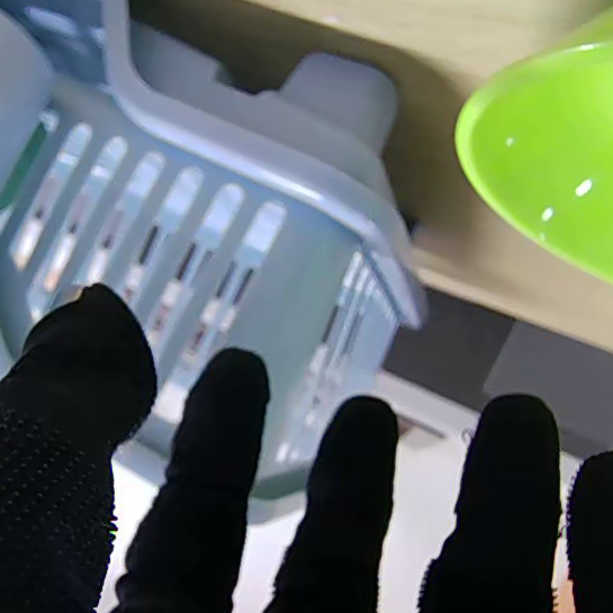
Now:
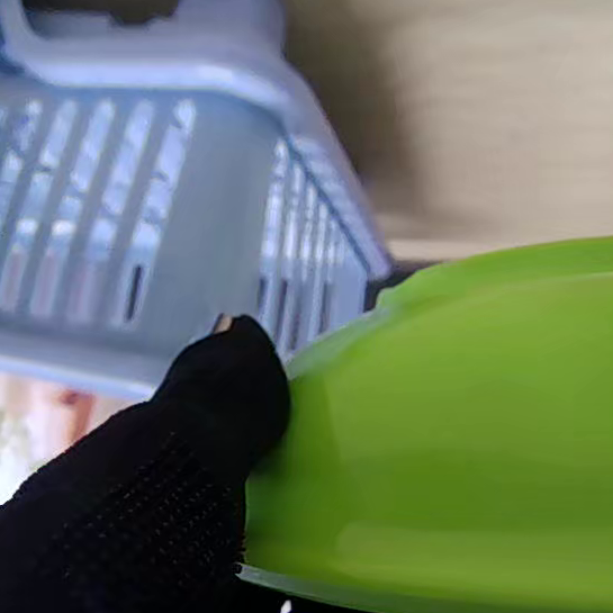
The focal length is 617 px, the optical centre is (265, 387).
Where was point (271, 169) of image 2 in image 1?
[344, 279]
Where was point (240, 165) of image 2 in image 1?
[312, 278]
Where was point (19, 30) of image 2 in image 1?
[122, 67]
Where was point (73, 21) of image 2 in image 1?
[179, 60]
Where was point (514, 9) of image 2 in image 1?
out of view
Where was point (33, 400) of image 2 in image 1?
hidden
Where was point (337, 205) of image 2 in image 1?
[391, 288]
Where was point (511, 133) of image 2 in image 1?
hidden
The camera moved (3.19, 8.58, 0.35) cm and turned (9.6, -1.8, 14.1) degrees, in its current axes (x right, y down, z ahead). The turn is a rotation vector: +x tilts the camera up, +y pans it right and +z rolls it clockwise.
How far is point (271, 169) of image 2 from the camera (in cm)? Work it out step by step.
Match in image 1: (344, 279)
Lens distortion: small
With the camera's turn undone = (344, 279) rotated by (-9.6, 1.8, -14.1) degrees = (346, 364)
Parallax in y = 364 - 169 = 195 px
Pixels from centre = 364 - 387 = -23 px
Depth = (focal length × move down - pixels from centre × move ahead) / parallax = (617 × 8.58 - (-23) × 0.35) / 195 = (5293.86 - (-8.05)) / 195 = 5301.91 / 195 = 27.2 cm
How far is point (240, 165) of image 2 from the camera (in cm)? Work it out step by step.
Match in image 1: (312, 278)
Lens distortion: small
With the camera's turn undone = (312, 278) rotated by (-9.6, 1.8, -14.1) degrees = (315, 371)
Parallax in y = 371 - 165 = 206 px
Pixels from centre = 371 - 387 = -16 px
Depth = (focal length × move down - pixels from centre × move ahead) / parallax = (617 × 8.58 - (-16) × 0.35) / 206 = (5293.86 - (-5.6)) / 206 = 5299.46 / 206 = 25.7 cm
